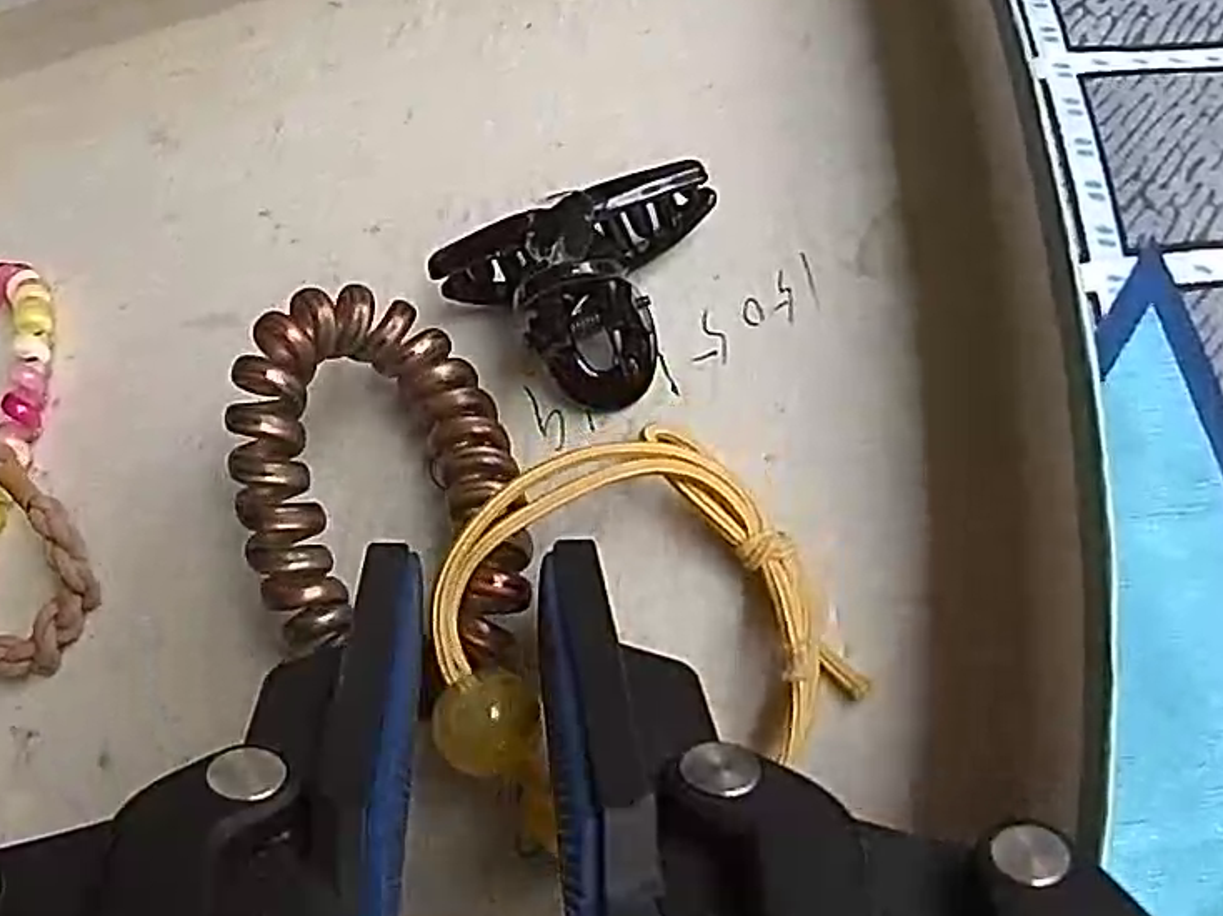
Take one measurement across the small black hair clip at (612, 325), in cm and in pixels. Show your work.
Actual size ≈ 3.0 cm
Edge pixels: (557, 198), (643, 395)
Apparent size = √((643 − 557)² + (395 − 198)²) = 215 px
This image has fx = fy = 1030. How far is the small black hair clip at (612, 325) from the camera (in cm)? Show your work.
Distance from the camera = focal length × actual size ÷ apparent size = 1030 × 3.0 ÷ 215 = 14.4 cm
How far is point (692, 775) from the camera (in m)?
0.073
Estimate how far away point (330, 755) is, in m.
0.077
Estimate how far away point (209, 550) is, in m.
0.161
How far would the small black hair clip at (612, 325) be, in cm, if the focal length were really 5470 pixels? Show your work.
Distance from the camera = focal length × actual size ÷ apparent size = 5470 × 3.0 ÷ 215 = 76.3 cm
